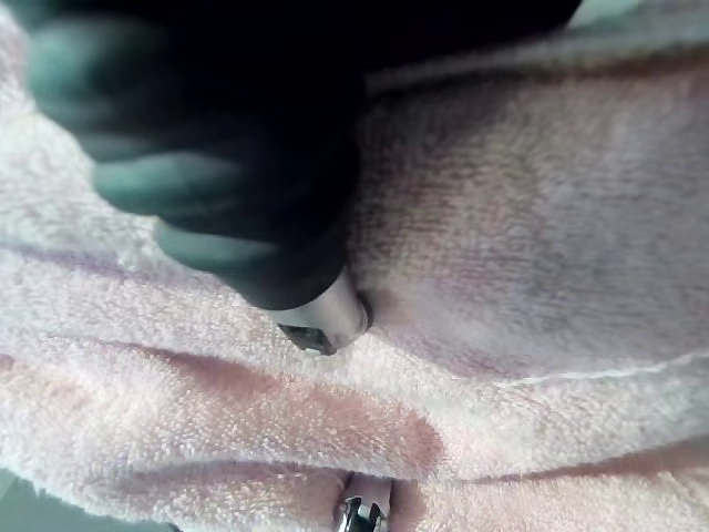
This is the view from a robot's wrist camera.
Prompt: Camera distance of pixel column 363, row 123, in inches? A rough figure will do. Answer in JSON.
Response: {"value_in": 3}

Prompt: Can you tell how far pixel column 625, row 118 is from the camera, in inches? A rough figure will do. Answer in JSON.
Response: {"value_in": 3}

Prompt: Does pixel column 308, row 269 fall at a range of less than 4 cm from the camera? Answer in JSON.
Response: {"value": false}

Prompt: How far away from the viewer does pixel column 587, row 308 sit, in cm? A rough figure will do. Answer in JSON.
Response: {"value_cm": 9}

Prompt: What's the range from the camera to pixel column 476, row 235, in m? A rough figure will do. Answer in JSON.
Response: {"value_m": 0.09}

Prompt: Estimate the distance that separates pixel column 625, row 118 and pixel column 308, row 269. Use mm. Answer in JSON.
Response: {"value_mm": 76}

